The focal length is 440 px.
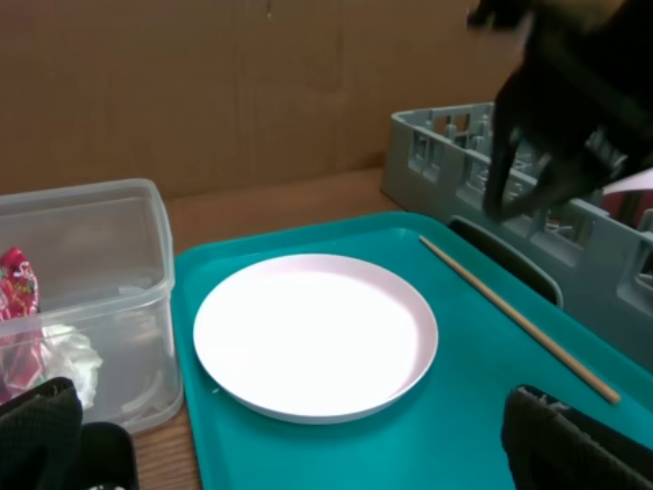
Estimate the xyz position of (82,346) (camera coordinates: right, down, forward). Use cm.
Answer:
(-13.7, 5.7, 23.7)

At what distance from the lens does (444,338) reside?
0.364 metres

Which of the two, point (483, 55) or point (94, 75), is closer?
point (94, 75)

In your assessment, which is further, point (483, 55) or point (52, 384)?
point (483, 55)

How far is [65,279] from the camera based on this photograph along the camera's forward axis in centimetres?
38.3

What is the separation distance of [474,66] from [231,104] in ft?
1.242

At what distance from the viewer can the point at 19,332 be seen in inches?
8.13

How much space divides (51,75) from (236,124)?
0.221 m

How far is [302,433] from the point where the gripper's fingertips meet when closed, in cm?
20.7

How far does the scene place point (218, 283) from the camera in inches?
16.45

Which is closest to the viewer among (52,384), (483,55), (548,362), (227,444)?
(52,384)

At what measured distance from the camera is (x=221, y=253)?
449 mm

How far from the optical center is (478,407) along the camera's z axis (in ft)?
1.001

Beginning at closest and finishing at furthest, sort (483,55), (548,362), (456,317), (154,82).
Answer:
1. (548,362)
2. (456,317)
3. (154,82)
4. (483,55)

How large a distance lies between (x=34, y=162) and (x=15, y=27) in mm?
149

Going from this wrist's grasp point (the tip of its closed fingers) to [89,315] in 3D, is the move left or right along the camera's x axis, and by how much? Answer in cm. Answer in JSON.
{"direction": "left", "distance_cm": 11.5}

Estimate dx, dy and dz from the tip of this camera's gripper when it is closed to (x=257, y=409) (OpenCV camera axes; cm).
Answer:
(-3.7, 7.3, 19.0)

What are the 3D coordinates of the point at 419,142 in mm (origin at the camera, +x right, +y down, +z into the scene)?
(110, -123, 537)

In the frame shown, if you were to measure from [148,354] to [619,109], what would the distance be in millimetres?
275

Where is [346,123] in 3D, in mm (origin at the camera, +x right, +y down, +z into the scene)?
(28, -177, 648)

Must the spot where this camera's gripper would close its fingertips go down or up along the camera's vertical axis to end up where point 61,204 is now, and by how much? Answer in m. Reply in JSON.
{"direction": "up", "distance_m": 0.067}

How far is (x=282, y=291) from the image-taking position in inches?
15.66

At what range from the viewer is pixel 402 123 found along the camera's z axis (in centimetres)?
55.7

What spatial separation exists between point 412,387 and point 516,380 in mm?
76

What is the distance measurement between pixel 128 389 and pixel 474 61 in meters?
0.657

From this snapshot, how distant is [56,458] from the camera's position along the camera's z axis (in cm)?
8.2

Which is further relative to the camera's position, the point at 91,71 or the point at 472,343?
the point at 91,71
